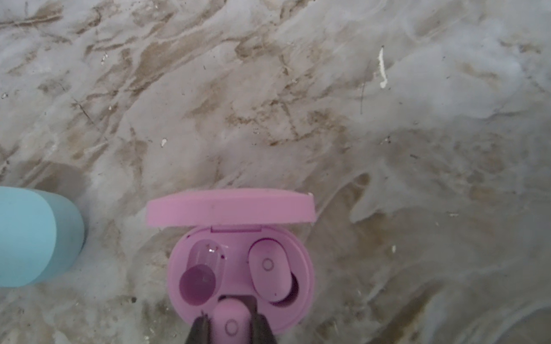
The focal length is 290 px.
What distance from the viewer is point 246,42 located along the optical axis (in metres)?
0.146

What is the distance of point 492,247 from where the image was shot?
133mm

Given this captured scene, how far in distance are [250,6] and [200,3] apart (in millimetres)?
27

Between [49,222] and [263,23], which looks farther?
[263,23]

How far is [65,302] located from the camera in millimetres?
128

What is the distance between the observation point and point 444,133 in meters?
0.140

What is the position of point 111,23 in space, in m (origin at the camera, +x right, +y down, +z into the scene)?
(-0.093, -0.079, 0.148)

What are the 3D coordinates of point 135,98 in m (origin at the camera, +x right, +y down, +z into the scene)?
(-0.075, -0.037, 0.142)

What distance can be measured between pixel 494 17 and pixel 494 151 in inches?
2.29

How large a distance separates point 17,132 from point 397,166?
0.199 meters

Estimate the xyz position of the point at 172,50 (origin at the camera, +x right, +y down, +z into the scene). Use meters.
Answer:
(-0.056, -0.061, 0.146)

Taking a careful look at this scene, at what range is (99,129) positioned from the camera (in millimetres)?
140

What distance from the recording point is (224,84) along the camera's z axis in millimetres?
143

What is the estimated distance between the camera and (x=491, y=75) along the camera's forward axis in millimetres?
143

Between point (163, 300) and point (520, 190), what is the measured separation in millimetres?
160

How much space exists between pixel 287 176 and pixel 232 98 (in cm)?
4.5

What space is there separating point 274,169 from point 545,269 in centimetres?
11.2

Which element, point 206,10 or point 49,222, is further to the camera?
point 206,10

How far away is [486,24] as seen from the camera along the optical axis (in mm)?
146

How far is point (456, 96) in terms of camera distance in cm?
14.2
